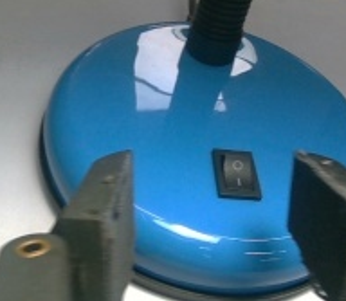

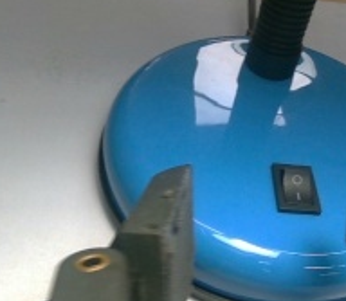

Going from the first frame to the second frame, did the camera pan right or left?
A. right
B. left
B

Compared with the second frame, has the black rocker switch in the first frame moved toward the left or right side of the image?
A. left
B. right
A

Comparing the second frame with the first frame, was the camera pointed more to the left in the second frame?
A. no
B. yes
B

